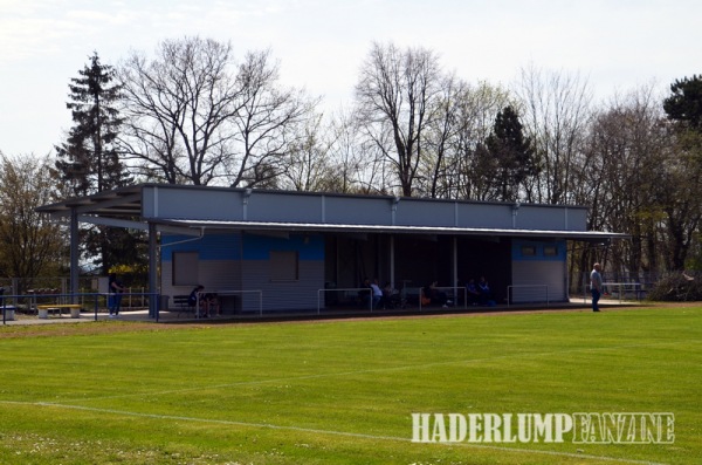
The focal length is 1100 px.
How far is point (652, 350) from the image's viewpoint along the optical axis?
2100cm

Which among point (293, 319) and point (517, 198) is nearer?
point (293, 319)

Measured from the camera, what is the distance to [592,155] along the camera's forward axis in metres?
70.1

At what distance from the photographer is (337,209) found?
44062 millimetres

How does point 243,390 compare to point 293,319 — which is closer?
point 243,390

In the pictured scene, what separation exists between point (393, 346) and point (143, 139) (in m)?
44.9

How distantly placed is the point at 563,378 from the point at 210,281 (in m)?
26.2

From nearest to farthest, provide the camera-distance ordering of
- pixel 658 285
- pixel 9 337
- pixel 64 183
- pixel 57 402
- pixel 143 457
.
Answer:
pixel 143 457 → pixel 57 402 → pixel 9 337 → pixel 658 285 → pixel 64 183

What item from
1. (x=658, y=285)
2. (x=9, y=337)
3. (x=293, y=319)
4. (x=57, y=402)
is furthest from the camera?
(x=658, y=285)

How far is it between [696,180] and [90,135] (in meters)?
36.2

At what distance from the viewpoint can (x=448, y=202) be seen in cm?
4778

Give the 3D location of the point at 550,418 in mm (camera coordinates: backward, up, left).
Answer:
(-12516, -2124, -2278)

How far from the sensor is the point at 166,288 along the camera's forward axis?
43.2 meters

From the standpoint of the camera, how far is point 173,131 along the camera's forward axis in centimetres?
6594

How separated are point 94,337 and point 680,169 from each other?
4764 centimetres

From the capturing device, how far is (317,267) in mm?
42375

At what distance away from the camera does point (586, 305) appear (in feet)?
156

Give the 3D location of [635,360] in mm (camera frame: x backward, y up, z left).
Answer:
(-19094, -2221, -4962)

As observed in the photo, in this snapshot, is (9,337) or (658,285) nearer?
(9,337)

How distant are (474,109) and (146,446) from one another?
6510 centimetres

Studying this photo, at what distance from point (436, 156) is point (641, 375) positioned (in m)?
57.5

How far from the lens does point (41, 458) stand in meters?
10.8

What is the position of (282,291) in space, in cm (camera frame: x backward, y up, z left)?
(-4112, -219, 257)
